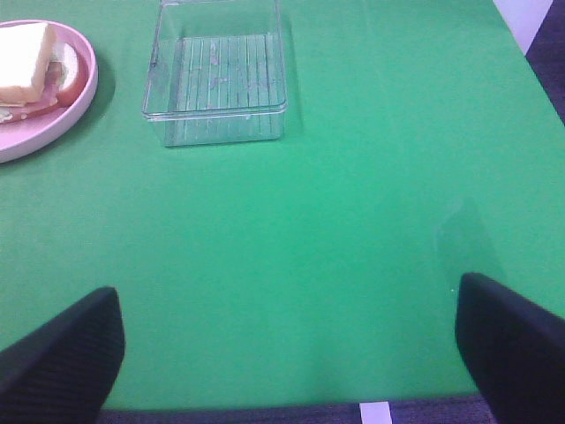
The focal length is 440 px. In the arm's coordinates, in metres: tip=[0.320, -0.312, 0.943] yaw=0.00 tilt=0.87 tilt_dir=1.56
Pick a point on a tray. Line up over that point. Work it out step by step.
Tray: at (216, 118)
Where the gripper would land: (269, 392)
Gap right in the image ≈ -0.053 m
Gap up in the image ≈ 0.230 m
Image right, in the arm's axes = (cos(yaw), sin(yaw)) = (cos(0.00), sin(0.00)) = (1.000, 0.000)
Image up, in the arm's axes = (-sin(yaw), cos(yaw)) = (0.000, 1.000)
Move = gap right × image right + gap up × image up = -0.053 × (1.000, 0.000) + 0.230 × (0.000, 1.000) = (-0.053, 0.230) m
Target = tip + move = (0.320, -0.312) + (-0.053, 0.230) = (0.267, -0.082) m
Distance to move = √((-0.053)² + 0.230²) = 0.236 m
Lined up already (within 0.02 m)? 0.236 ≥ 0.02, so no
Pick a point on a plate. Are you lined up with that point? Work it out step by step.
Plate: at (81, 98)
Where the gripper would land: (269, 392)
Gap right in the image ≈ -0.190 m
Gap up in the image ≈ 0.268 m
Image right, in the arm's axes = (cos(yaw), sin(yaw)) = (cos(0.00), sin(0.00)) = (1.000, 0.000)
Image up, in the arm's axes = (-sin(yaw), cos(yaw)) = (0.000, 1.000)
Move = gap right × image right + gap up × image up = -0.190 × (1.000, 0.000) + 0.268 × (0.000, 1.000) = (-0.190, 0.268) m
Target = tip + move = (0.320, -0.312) + (-0.190, 0.268) = (0.130, -0.044) m
Distance to move = √((-0.190)² + 0.268²) = 0.329 m
Lined up (within 0.02 m)? 0.329 ≥ 0.02, so no
